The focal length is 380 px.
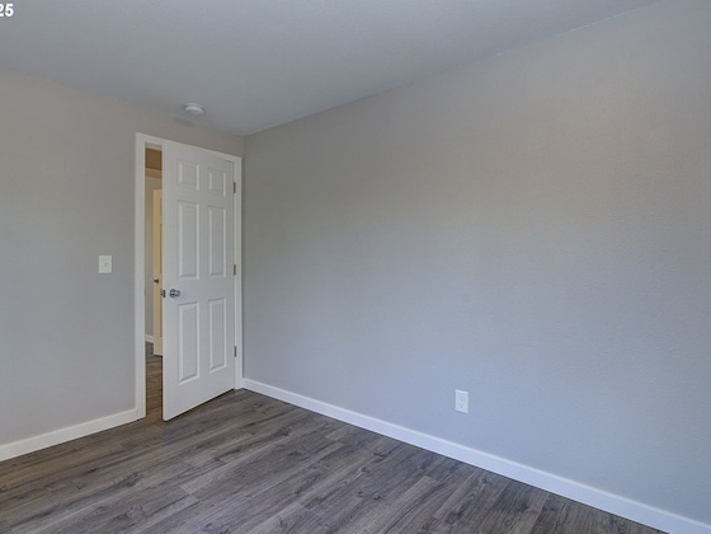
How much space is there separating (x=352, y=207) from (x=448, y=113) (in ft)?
2.92

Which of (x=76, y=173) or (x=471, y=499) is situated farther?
(x=76, y=173)

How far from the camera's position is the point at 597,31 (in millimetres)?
1813

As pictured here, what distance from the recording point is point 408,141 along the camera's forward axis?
2.46 meters

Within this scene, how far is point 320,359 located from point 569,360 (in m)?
1.74

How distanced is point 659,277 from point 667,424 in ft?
2.12

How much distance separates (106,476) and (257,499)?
2.97 feet

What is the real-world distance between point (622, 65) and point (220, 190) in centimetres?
290

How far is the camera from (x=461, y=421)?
7.46 feet

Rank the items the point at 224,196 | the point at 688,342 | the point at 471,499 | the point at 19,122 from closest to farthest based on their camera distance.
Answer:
the point at 688,342, the point at 471,499, the point at 19,122, the point at 224,196

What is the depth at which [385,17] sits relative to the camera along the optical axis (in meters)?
1.79

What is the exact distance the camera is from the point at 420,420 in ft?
8.03

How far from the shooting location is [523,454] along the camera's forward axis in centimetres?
206

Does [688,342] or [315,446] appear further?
[315,446]

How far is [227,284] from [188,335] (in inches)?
22.4

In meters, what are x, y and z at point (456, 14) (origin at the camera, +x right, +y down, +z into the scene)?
(0.47, -1.17, 1.76)

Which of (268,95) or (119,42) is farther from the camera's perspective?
(268,95)

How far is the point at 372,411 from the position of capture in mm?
2692

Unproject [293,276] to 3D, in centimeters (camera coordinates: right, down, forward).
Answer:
(-50, 8, 314)

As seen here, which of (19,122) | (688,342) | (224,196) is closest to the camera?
(688,342)

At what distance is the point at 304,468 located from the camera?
222cm

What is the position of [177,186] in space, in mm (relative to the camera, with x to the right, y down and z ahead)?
(-1367, -618, 2953)

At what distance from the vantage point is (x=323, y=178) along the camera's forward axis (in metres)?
2.92
